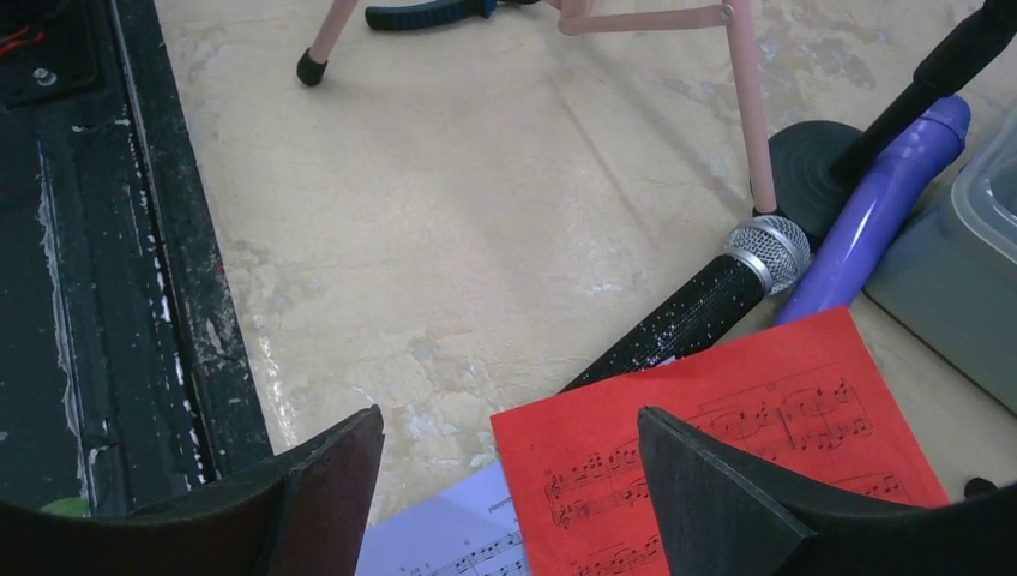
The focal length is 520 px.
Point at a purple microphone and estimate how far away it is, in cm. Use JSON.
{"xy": [926, 147], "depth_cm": 32.6}
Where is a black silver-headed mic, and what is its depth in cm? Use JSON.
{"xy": [760, 264], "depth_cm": 31.5}
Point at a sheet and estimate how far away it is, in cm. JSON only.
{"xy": [782, 390], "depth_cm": 28.9}
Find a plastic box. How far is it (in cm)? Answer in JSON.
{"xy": [940, 285], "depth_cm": 28.9}
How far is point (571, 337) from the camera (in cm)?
34.0
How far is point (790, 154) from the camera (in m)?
0.377
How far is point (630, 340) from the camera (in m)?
0.308
